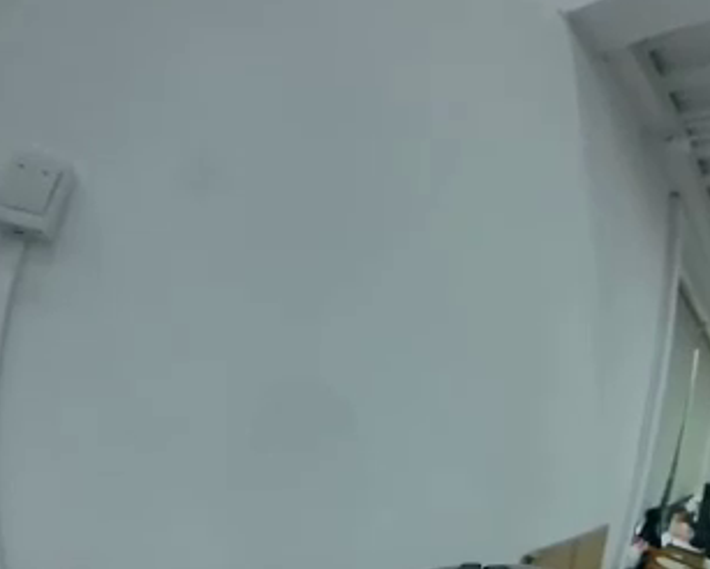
Please compare the surface at column 676, row 463 and the surface at column 637, row 419 and say which is nearer to the camera.

the surface at column 637, row 419

Please compare the surface at column 218, row 179 and the surface at column 634, row 461 and say which is nearer to the camera.

the surface at column 218, row 179

Please compare the surface at column 461, row 334 and the surface at column 688, row 343 and say which is nearer to the camera.

the surface at column 461, row 334

Give the depth of the surface at column 179, row 528 relative to the camera.

39.2 centimetres

The surface at column 676, row 463 to the surface at column 461, row 334, how far?

307.2 centimetres

